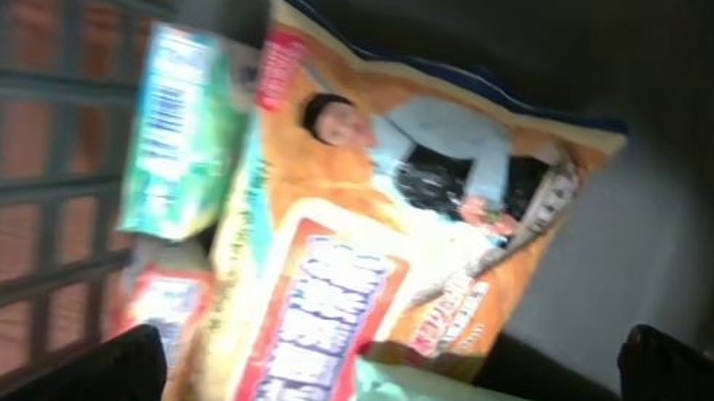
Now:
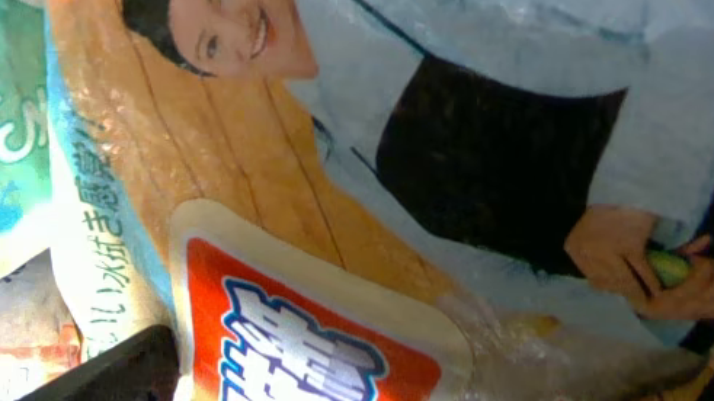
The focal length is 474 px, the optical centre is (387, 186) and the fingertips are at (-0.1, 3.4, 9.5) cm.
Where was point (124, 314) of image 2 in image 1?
[240, 256]
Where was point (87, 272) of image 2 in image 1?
[232, 236]
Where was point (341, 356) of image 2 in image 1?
[367, 266]
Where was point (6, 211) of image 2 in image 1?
[207, 200]
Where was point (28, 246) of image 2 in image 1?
[207, 222]
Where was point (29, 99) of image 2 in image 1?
[230, 152]
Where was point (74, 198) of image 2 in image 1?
[241, 198]
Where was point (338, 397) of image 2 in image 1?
[358, 292]
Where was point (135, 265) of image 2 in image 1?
[257, 231]
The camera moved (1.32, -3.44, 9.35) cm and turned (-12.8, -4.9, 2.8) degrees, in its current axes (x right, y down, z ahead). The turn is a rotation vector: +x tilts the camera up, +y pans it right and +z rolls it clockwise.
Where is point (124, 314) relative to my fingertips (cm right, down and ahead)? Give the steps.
Match in image 1: (240, 256)
Lens distortion: small
Corrected for the turn = (240, 256) rotated by (12.8, 4.9, -2.8) degrees = (286, 155)
Disparity in x = 286 - 124 = 162 px
Pixels from centre = 286 - 387 = -101 px
Depth = (focal length · move right - pixels from centre · move ahead) / disparity = (474 · 1.32 - (-101) · 9.35) / 162 = (625.68 - (-944.35)) / 162 = 1570.03 / 162 = 9.7 cm
Right of the camera = (x - centre x) · depth / focal length = (124 - 387) · 9.7 / 474 = -5.4 cm
Down from the camera = (y - centre y) · depth / focal length = (314 - 186) · 9.7 / 474 = 2.6 cm
From the fingertips = (right, down, depth) - fingertips = (-5.4, 2.6, 9.7) - (-0.1, 3.4, 9.5) = (-5.3, -0.8, 0.2) cm
Between the fingers? no
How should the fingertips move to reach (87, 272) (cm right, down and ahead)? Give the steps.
Match in image 1: (232, 236)
Lens distortion: small
Corrected for the turn = (232, 236) rotated by (12.8, 4.9, -2.8) degrees = (276, 136)
Disparity in x = 276 - 87 = 189 px
Pixels from centre = 276 - 387 = -111 px
Depth = (focal length · move right - pixels from centre · move ahead) / disparity = (474 · 1.32 - (-111) · 9.35) / 189 = (625.68 - (-1037.85)) / 189 = 1663.53 / 189 = 8.8 cm
Right of the camera = (x - centre x) · depth / focal length = (87 - 387) · 8.8 / 474 = -5.6 cm
Down from the camera = (y - centre y) · depth / focal length = (272 - 186) · 8.8 / 474 = 1.6 cm
From the fingertips = (right, down, depth) - fingertips = (-5.6, 1.6, 8.8) - (-0.1, 3.4, 9.5) = (-5.5, -1.8, -0.7) cm
Between the fingers? no
